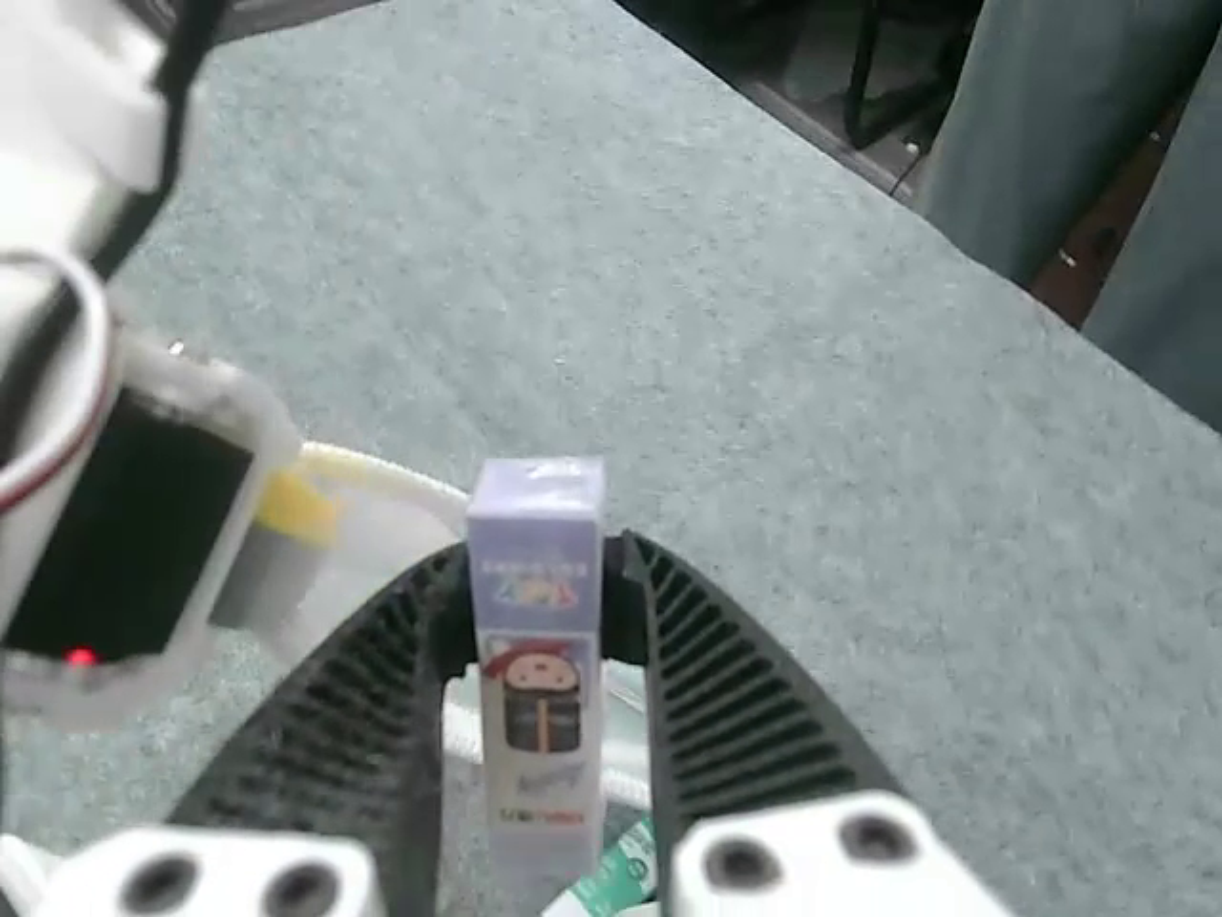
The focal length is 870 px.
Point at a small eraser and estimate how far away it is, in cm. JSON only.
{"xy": [541, 591], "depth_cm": 12.1}
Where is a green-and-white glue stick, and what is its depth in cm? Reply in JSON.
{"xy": [621, 883], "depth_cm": 29.4}
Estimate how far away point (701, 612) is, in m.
0.11
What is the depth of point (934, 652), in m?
0.35
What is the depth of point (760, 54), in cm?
163.9
